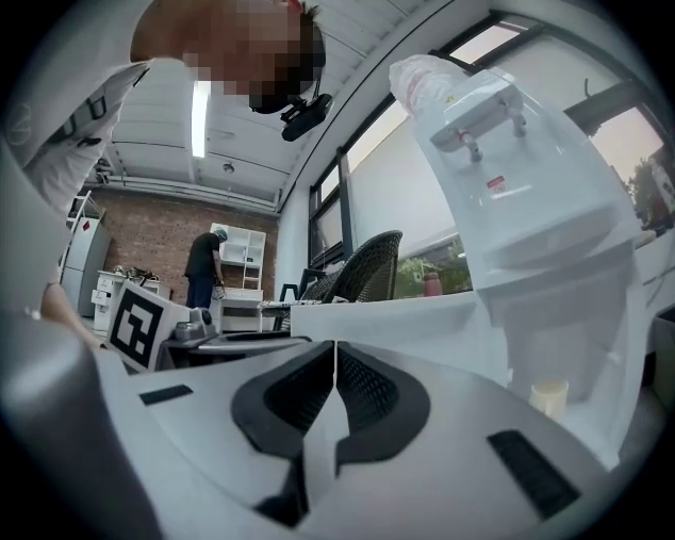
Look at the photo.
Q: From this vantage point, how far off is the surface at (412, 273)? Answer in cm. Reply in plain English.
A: I'd say 106.1 centimetres.
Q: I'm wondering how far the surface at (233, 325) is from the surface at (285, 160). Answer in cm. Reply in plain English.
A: approx 299.7 centimetres
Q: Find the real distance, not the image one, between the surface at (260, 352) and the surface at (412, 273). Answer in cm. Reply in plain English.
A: Close to 111.1 centimetres.
